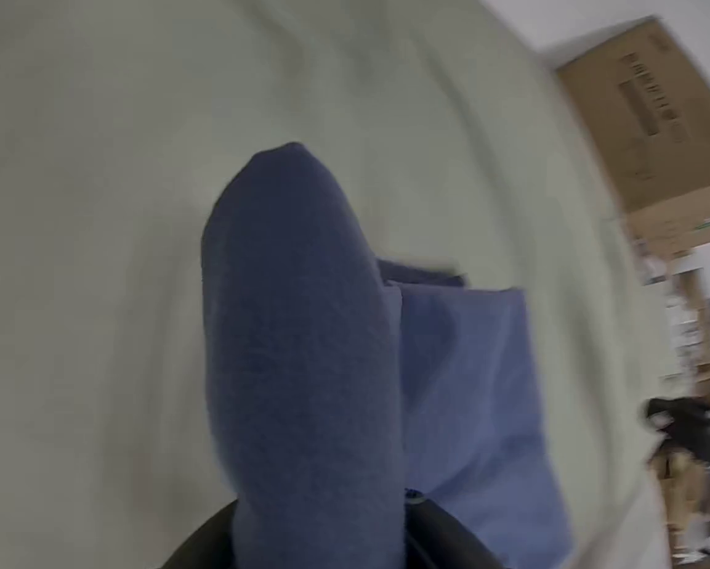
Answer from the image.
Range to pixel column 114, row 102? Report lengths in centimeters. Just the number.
11.7
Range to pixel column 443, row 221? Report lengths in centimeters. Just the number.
21.5
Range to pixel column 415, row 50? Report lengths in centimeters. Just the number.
29.0
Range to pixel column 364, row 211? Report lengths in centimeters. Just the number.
17.7
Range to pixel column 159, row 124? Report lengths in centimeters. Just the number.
12.7
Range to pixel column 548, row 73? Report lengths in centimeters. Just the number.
82.8
